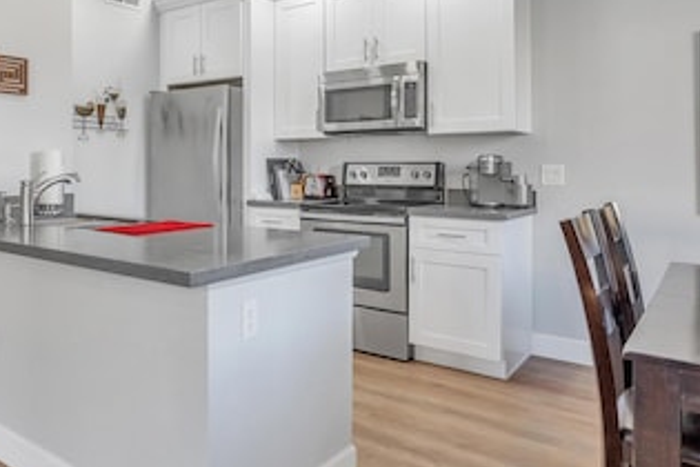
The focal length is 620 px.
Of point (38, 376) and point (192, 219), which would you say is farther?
point (192, 219)

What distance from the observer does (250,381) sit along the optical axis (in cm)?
187

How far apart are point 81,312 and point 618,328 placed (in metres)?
1.70

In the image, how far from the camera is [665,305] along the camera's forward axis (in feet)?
6.00

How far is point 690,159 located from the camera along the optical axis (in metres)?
3.54

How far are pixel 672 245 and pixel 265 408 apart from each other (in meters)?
2.61

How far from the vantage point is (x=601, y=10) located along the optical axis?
3.68 metres

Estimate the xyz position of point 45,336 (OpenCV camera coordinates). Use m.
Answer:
(-1.09, 0.37, 2.14)

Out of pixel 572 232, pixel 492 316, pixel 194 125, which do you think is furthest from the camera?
pixel 194 125

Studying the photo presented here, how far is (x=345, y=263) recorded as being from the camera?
2322mm

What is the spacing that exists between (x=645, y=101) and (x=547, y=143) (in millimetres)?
547

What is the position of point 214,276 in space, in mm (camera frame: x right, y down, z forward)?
(-371, 114, 1658)

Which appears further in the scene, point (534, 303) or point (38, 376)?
point (534, 303)

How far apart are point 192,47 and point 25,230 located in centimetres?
253

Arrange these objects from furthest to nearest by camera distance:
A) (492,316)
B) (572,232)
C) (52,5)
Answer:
1. (492,316)
2. (52,5)
3. (572,232)

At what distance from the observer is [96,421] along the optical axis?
6.59 ft

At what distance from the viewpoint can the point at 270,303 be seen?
1934mm

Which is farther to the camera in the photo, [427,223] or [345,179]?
[345,179]

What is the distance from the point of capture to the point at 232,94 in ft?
14.4

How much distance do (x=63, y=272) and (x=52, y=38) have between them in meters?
1.71

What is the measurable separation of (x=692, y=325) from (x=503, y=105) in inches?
90.8

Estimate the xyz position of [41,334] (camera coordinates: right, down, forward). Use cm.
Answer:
(-112, 37, 215)

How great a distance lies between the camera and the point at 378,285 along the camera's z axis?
3891 mm
